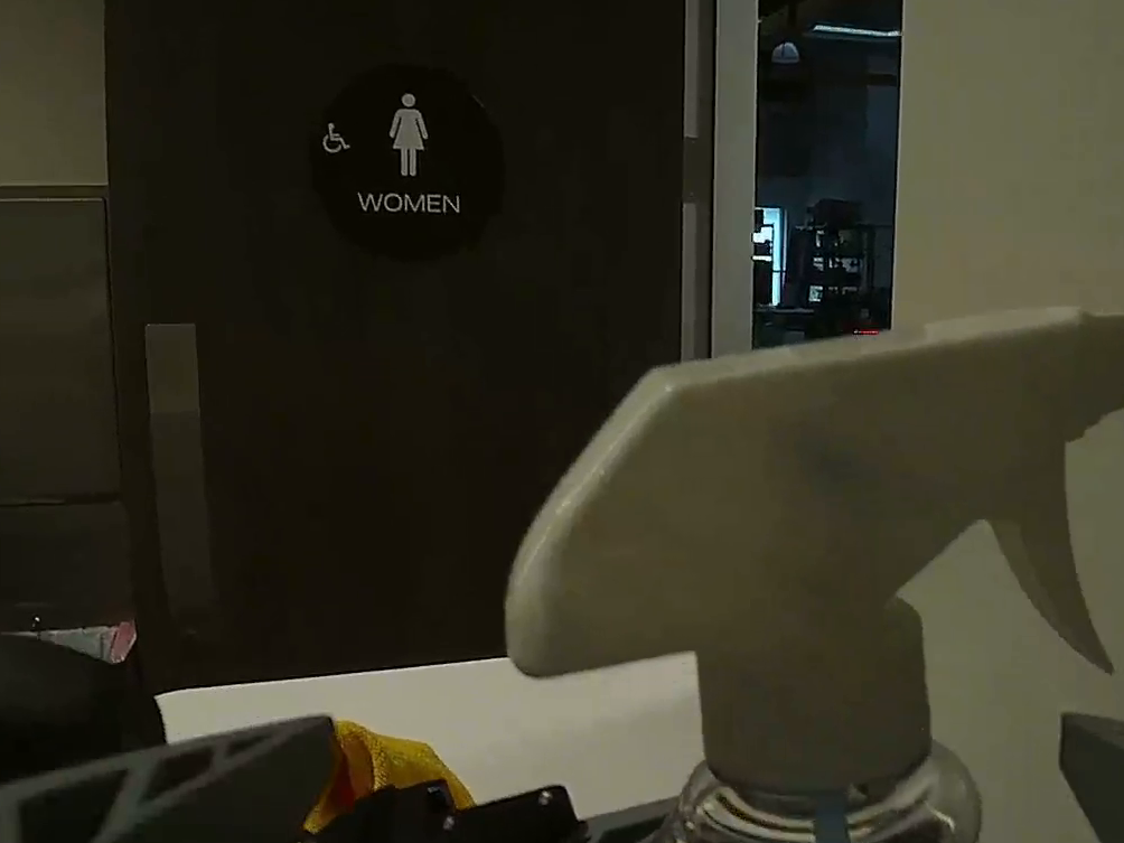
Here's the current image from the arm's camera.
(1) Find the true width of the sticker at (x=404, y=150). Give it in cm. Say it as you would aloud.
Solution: Thirty centimetres
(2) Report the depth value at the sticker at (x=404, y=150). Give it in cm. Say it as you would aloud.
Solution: One hundred seventy centimetres
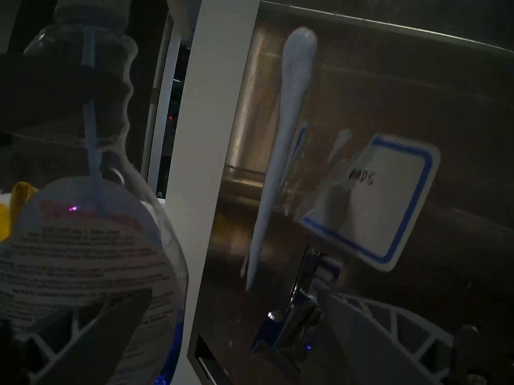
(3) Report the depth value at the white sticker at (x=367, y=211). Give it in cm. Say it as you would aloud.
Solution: Twelve centimetres
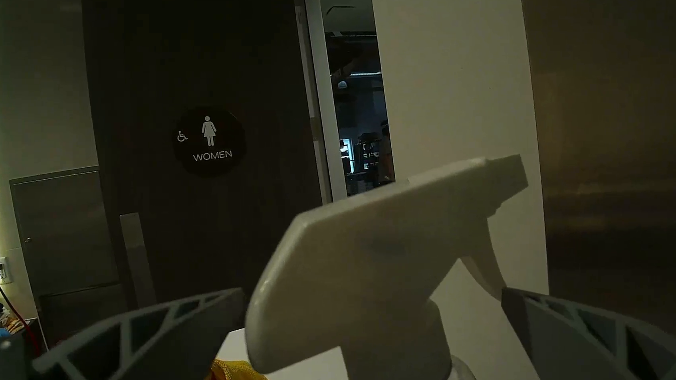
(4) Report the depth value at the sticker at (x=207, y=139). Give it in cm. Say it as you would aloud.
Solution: One hundred sixty-three centimetres
